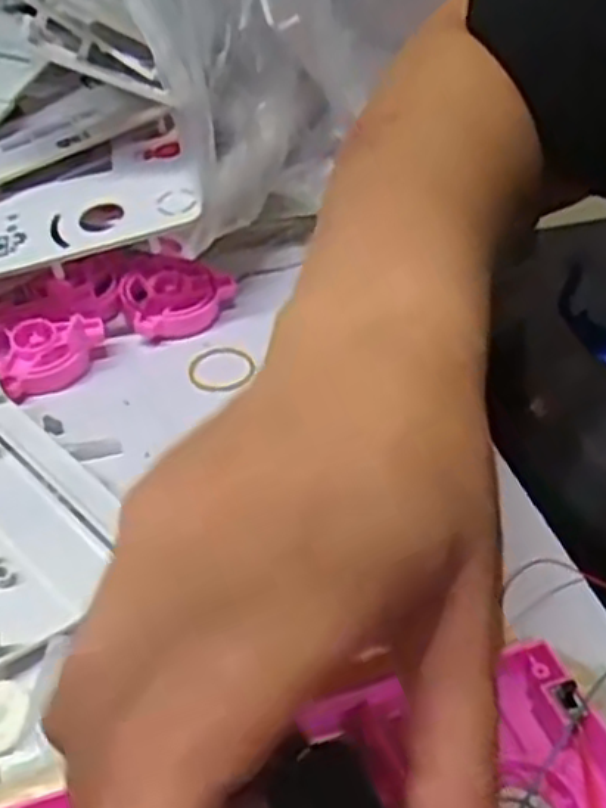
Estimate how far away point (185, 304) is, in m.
0.446
